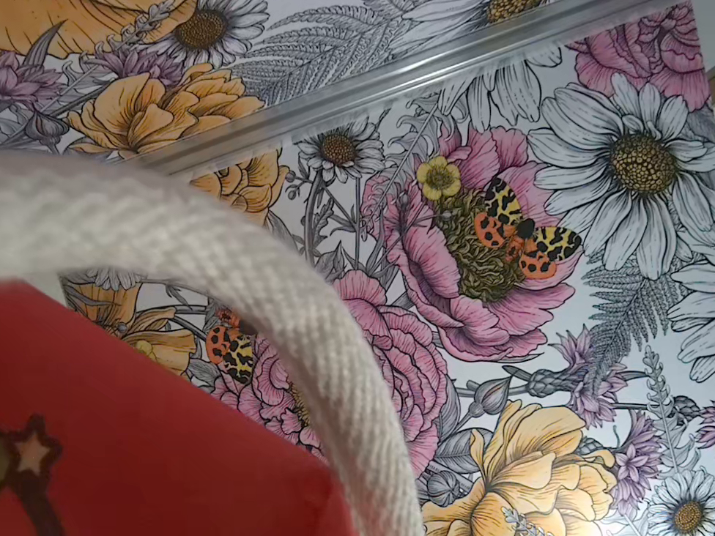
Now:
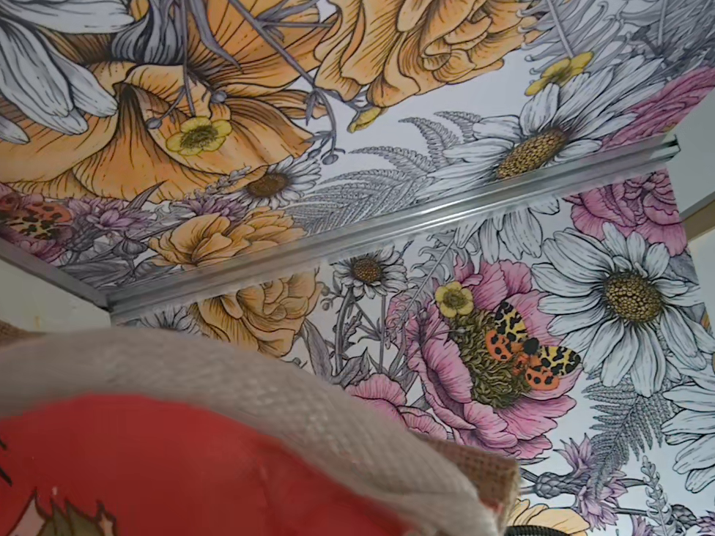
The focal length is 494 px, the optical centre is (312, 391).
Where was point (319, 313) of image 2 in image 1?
[285, 202]
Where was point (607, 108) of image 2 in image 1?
out of view
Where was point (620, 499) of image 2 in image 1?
[619, 394]
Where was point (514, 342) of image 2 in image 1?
[507, 225]
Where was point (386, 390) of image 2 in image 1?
[363, 289]
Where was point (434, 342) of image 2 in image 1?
[416, 230]
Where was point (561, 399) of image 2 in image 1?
[558, 287]
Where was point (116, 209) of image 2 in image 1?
[11, 68]
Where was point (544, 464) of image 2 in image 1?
[538, 361]
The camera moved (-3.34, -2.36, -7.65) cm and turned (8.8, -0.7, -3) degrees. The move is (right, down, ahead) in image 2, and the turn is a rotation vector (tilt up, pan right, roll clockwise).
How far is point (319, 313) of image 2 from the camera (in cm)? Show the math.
Match in image 1: (285, 202)
Lens distortion: small, but non-square pixels can throw off triangulation
Estimated depth ≈ 85.1 cm
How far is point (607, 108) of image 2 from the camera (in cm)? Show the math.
Match in image 1: out of view, so can't triangulate
Estimated depth ≈ 67.8 cm
